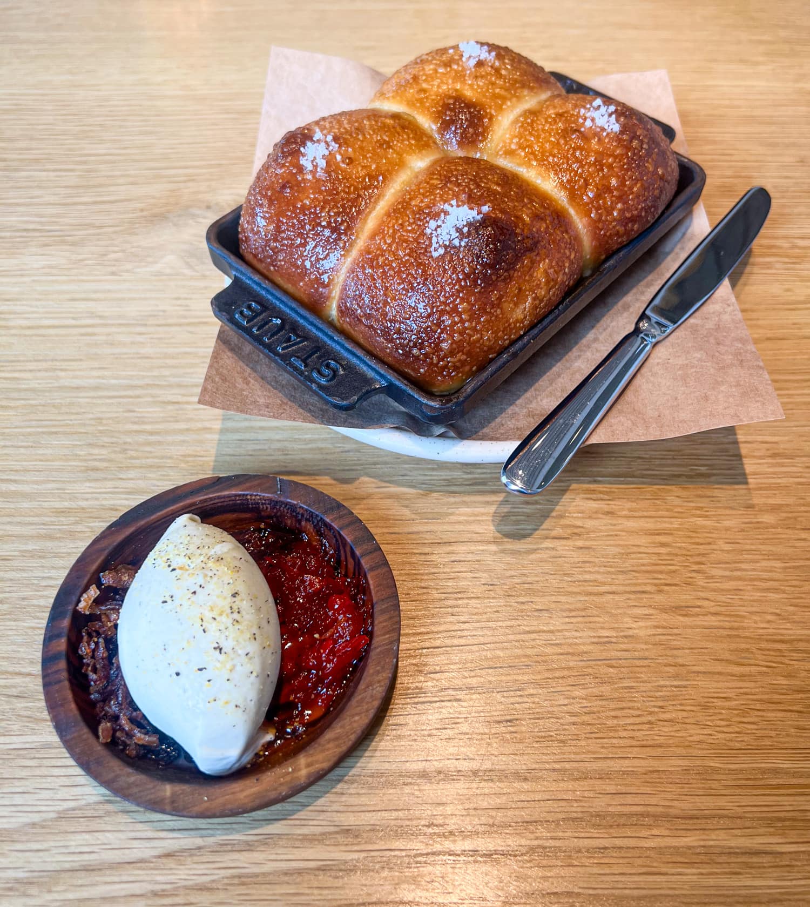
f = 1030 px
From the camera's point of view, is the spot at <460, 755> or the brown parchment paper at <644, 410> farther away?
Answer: brown parchment paper at <644, 410>
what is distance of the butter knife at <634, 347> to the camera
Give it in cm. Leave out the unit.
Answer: 42.5
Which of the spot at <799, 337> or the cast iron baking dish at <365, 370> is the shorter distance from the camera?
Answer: cast iron baking dish at <365, 370>
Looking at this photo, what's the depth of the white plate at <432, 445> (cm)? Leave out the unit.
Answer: 39.2
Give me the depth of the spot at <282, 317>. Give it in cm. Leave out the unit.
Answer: 39.0
